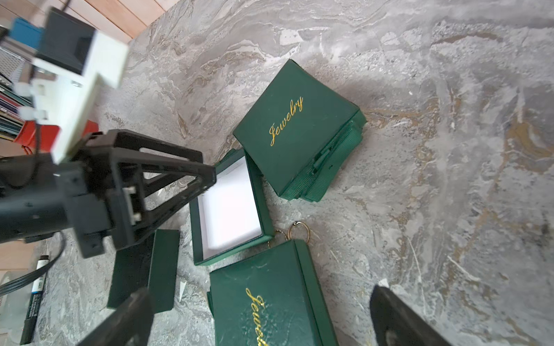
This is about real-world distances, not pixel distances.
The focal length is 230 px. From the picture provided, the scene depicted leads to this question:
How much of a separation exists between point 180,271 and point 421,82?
297mm

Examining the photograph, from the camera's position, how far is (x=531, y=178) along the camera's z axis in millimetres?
146

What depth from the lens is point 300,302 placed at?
15.6 cm

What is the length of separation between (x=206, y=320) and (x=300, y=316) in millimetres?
128

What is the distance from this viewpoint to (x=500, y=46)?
17.0 centimetres

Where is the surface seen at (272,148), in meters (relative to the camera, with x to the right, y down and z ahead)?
(-0.005, -0.020, 0.203)

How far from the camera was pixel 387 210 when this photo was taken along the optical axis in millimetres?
179

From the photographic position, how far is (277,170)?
194 mm

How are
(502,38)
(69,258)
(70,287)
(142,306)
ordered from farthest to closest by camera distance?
(69,258), (70,287), (502,38), (142,306)

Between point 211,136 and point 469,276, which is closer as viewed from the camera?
point 469,276

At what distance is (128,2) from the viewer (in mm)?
494

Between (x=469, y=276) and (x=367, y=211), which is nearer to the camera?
(x=469, y=276)

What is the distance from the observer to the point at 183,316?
0.25 m

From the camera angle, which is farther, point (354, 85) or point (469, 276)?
point (354, 85)

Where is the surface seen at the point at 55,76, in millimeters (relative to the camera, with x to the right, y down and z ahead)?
(-149, -60, 147)

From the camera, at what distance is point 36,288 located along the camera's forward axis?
44.2 centimetres

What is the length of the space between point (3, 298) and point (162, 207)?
1.806ft

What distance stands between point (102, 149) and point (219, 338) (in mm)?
155

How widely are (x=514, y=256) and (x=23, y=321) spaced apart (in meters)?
0.73

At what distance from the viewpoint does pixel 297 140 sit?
0.626ft

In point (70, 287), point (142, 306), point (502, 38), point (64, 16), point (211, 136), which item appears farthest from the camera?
point (70, 287)

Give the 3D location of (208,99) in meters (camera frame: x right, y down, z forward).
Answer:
(-0.101, -0.100, 0.329)

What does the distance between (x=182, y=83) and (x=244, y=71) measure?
0.445 feet
